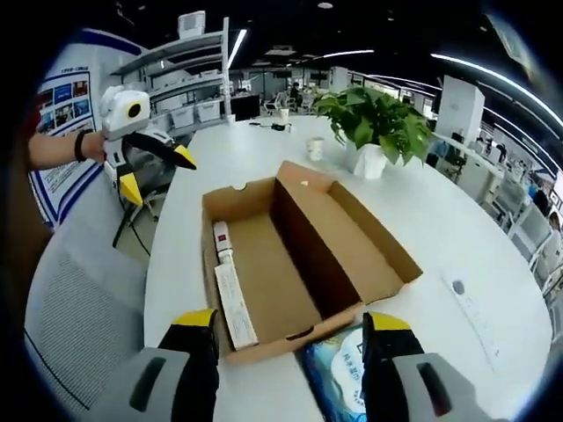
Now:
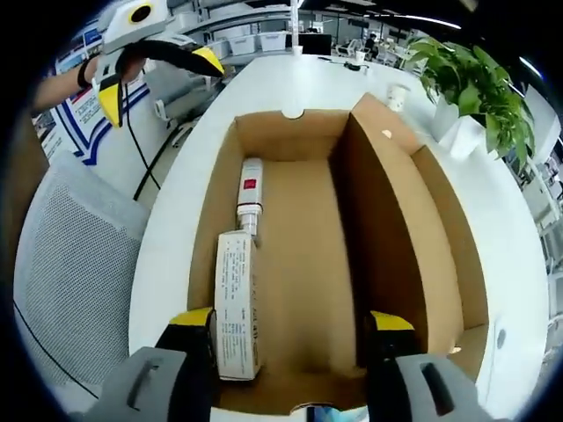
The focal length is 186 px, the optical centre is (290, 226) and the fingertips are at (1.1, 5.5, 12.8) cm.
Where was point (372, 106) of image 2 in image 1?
[290, 169]
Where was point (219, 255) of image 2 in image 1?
[218, 277]
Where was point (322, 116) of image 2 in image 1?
[258, 184]
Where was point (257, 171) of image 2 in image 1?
[224, 229]
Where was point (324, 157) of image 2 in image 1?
[265, 211]
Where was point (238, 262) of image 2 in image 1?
[230, 277]
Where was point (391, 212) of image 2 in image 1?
[315, 239]
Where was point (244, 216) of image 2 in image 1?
[224, 257]
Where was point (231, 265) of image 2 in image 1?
[227, 281]
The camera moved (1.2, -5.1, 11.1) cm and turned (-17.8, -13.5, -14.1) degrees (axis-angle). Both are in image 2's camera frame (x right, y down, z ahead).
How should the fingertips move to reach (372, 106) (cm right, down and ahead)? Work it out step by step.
Same point in image 1: (290, 169)
Lens distortion: too large to triangulate
Depth ≈ 19.6 cm
Right of the camera ≈ 11.1 cm
Down from the camera ≈ -16.2 cm
From the fingertips = (right, down, depth) - fingertips = (11.1, -16.2, 19.6) - (1.1, 5.5, 12.8) = (10.0, -21.7, 6.8) cm
Is that point where the fingertips would close? no
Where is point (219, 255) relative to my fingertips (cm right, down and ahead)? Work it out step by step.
Same point in image 1: (218, 277)
Lens distortion: small
Without the rotation = (218, 277) rotated by (17.8, 13.5, 14.1) degrees = (263, 205)
Shift in y = 205 - 255 = -50 px
Pixels from centre = 205 - 226 = -21 px
Depth = (focal length · move down - pixels from centre · move ahead) / shift = (186 · (-5.1) - (-21) · 11.1) / (-50) = (-948.6 - (-233.1)) / (-50) = -715.5 / (-50) = 14.3 cm
Right of the camera ≈ -5.8 cm
Down from the camera ≈ 2.4 cm
From the fingertips = (right, down, depth) - fingertips = (-5.8, 2.4, 14.3) - (1.1, 5.5, 12.8) = (-6.9, -3.1, 1.5) cm
Is that point where the fingertips would close? no
